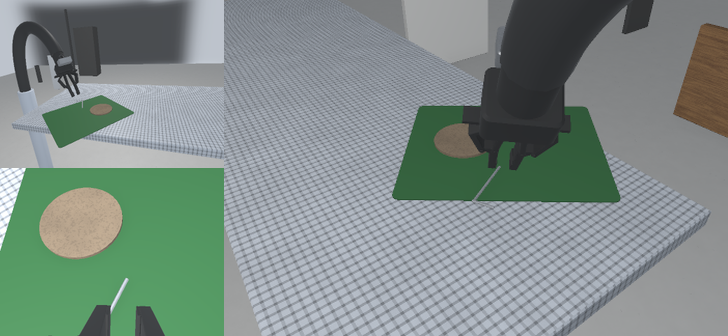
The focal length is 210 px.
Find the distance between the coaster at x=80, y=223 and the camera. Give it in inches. 9.6 inches
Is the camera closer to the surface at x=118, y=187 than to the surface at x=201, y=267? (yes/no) No
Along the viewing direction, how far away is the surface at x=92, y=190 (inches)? 10.5 inches
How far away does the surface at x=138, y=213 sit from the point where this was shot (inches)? 9.6 inches
